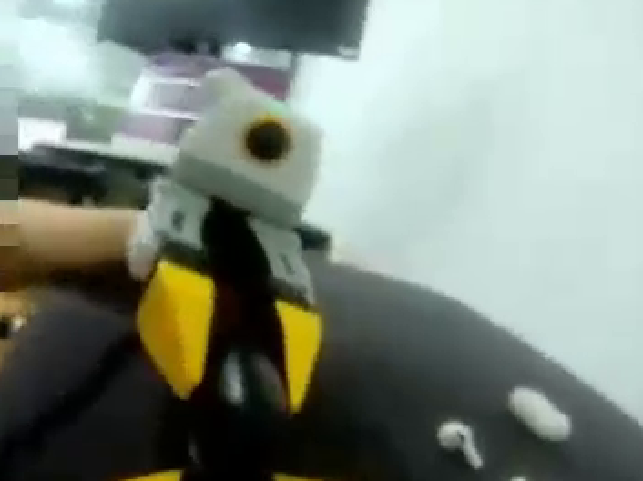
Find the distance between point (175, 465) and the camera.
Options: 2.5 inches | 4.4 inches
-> 4.4 inches
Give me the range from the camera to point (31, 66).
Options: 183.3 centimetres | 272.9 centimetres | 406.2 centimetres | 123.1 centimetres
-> 183.3 centimetres
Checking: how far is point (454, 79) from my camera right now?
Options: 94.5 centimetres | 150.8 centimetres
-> 94.5 centimetres
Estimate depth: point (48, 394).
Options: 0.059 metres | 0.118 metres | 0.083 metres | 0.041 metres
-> 0.118 metres
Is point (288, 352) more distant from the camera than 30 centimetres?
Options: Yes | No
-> No
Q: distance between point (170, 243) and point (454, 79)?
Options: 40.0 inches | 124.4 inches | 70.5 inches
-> 40.0 inches
